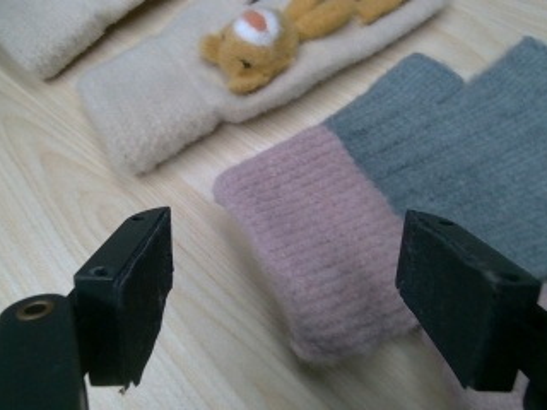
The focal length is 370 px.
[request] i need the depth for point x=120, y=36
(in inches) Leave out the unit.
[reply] 8.6
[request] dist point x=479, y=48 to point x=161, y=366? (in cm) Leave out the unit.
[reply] 19.7
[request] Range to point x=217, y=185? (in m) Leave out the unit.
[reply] 0.142
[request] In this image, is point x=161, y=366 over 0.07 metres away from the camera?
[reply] yes
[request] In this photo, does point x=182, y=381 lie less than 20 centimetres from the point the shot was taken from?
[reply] yes
